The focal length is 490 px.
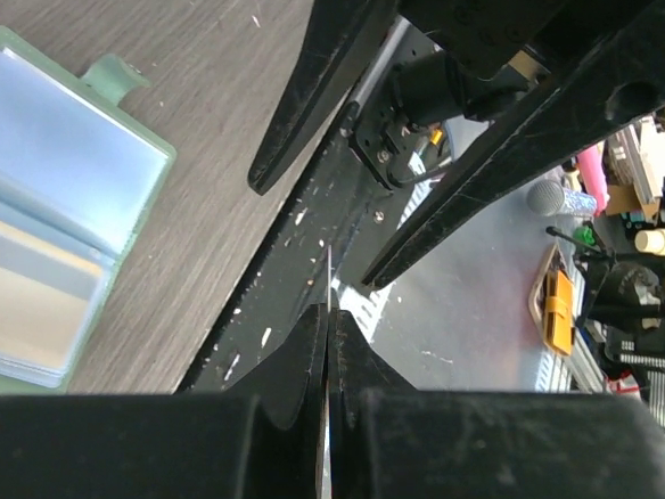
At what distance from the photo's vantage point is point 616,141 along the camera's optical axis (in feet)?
4.02

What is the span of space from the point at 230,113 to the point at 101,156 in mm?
102

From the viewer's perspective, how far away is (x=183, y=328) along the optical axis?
292mm

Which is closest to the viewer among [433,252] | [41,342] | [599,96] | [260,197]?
[599,96]

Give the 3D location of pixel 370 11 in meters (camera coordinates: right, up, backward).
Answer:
(0.009, 0.054, -0.111)

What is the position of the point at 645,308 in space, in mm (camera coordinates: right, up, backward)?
(1928, -362, -3005)

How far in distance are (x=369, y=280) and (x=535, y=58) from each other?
77 millimetres

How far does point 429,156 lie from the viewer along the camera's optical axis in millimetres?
514

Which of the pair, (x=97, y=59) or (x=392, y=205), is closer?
(x=97, y=59)

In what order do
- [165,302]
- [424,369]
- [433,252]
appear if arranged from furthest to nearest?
[433,252] > [424,369] > [165,302]

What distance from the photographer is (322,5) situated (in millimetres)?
114

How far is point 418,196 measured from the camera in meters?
0.49

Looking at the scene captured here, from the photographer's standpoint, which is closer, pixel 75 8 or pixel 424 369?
pixel 75 8

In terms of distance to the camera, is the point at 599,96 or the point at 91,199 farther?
the point at 91,199

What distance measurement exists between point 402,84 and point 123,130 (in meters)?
0.28

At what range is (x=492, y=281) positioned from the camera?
0.60 metres

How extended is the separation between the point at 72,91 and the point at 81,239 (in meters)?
0.08

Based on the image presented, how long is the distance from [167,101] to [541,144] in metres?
0.25

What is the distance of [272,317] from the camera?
1.127 ft

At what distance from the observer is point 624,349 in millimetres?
2979

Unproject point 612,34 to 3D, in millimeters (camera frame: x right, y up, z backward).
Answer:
(56, 43, -98)

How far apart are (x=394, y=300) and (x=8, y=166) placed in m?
0.32

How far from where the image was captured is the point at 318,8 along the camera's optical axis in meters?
0.12
